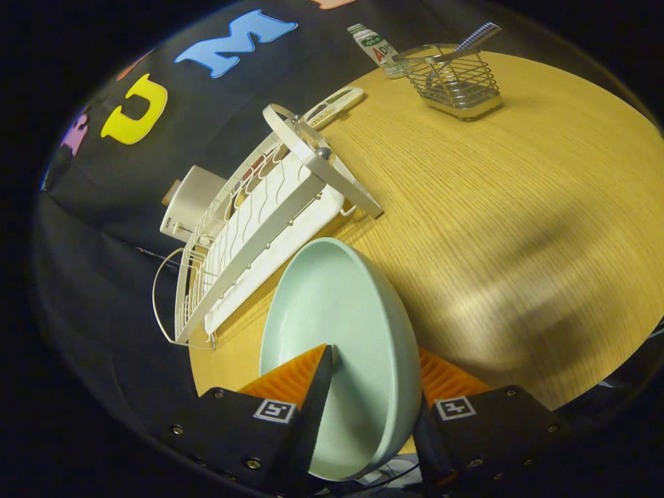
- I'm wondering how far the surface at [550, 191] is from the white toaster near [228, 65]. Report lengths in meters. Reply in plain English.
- No white toaster in view, so I can't say.
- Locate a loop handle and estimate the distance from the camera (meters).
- [292, 128], 0.159 m
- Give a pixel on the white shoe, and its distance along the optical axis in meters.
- I don't see any white shoe in this image.
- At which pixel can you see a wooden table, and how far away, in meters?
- [506, 228], 0.118 m
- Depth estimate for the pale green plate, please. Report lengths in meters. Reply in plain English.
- From where the picture was taken, the pale green plate is about 0.150 m away.
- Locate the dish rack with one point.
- [264, 221]
